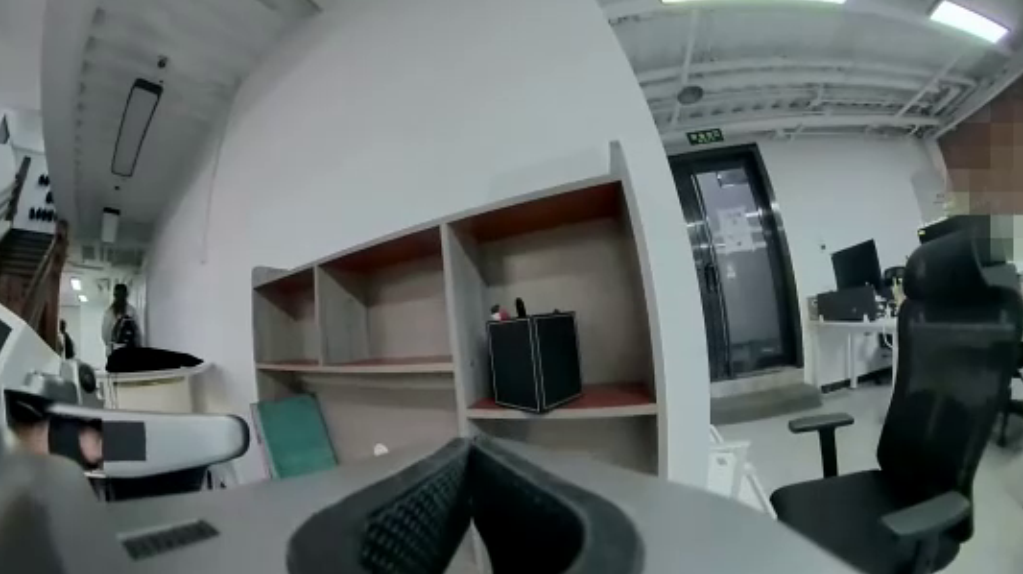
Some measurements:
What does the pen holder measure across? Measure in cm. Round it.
approx. 12 cm
